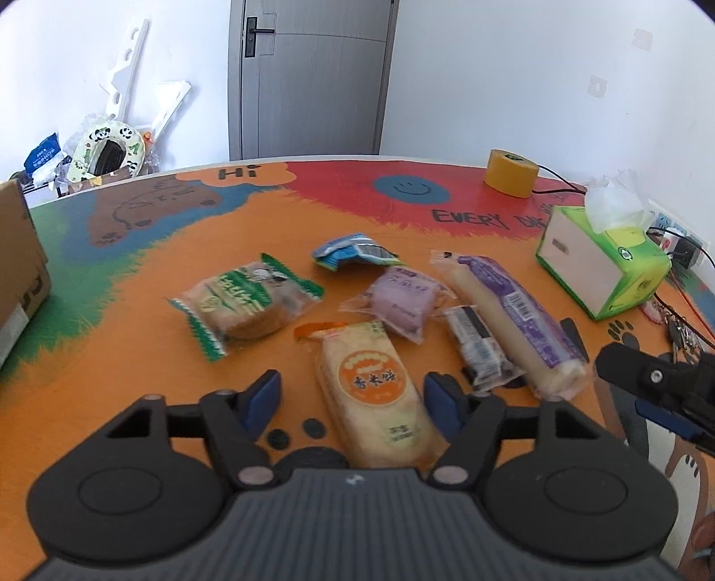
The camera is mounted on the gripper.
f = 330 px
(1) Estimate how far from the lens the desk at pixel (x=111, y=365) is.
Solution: around 15.5 cm
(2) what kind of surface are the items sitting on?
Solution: They're on a table with a colorful cartoon-style covering, mostly orange with red, green and blue areas.
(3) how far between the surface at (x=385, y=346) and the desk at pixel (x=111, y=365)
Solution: around 15.7 cm
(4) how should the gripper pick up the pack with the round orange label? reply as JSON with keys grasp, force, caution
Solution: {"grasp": "close the fingers on the two long sides near the middle", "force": "light", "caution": "contents may be crumbly, so avoid squeezing hard"}
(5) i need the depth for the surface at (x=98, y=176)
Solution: around 112.0 cm
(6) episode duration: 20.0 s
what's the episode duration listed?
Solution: The listed episode duration is 20.0 s.
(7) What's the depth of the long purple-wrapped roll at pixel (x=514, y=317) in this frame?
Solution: around 17.7 cm
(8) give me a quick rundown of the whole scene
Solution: Several small wrapped packets are spread across a brightly patterned tabletop, with a tissue box and a roll of yellow tape toward the back right. Part of a cardboard box shows at the left edge, and black gripper parts fill the bottom of the view. Behind the table are white walls and a closed gray door.
